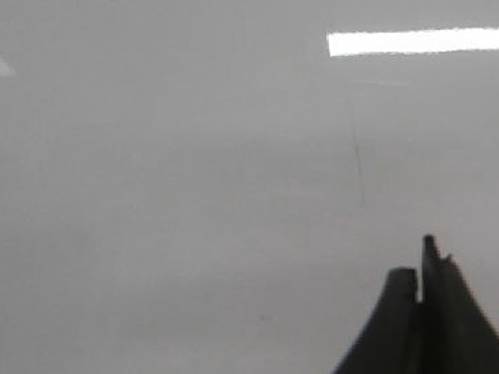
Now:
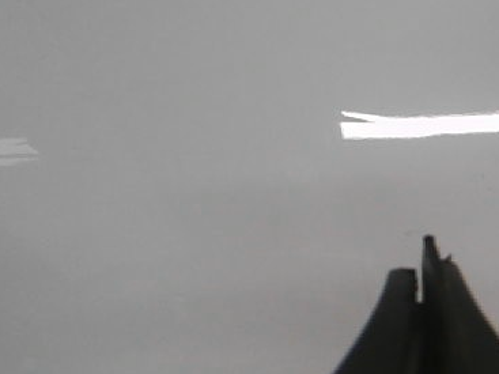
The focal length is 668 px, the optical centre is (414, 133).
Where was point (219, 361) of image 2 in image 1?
[146, 109]
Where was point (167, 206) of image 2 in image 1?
out of view
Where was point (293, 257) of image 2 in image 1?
out of view
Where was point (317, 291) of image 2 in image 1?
[269, 24]
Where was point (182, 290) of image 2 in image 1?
[94, 19]
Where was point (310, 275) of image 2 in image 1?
[259, 3]
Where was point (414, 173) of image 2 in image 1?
out of view
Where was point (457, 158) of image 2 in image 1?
out of view
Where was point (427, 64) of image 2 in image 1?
out of view
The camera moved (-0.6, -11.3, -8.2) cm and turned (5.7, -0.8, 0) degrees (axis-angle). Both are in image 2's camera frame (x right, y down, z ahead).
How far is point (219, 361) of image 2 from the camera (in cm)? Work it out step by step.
Same point in image 1: (146, 109)
Lens distortion: small
Without the rotation = (146, 109) rotated by (-5.7, 0.8, 0) degrees = (156, 175)
Disparity in y = 175 - 361 = -186 px
Pixels from centre = 175 - 133 = 42 px
Depth = (focal length * move down - pixels from centre * move ahead) / disparity = (668 * (-11.3) - 42 * (-8.2)) / (-186) = (-7548.4 - (-344.4)) / (-186) = -7204 / (-186) = 38.7 cm
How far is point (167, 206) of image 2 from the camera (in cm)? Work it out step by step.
Same point in image 1: out of view, so can't triangulate
Estimated depth: about 39.7 cm
